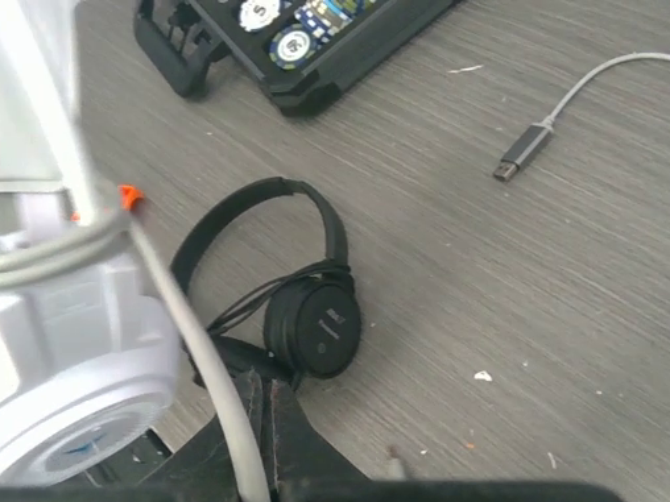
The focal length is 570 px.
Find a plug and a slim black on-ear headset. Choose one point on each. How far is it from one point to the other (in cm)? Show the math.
Plug: at (534, 137), depth ≈ 39.5 cm
Slim black on-ear headset: at (314, 319), depth ≈ 37.2 cm
Difference across the image ≈ 20.1 cm
Depth difference = 39.5 − 37.2 = 2.3 cm
Distance = √(difference across the image² + depth difference²) = √(20.1² + 2.3²) = 20.2 cm
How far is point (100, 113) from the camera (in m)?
0.57
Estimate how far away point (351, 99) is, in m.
0.47
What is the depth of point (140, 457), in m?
0.45
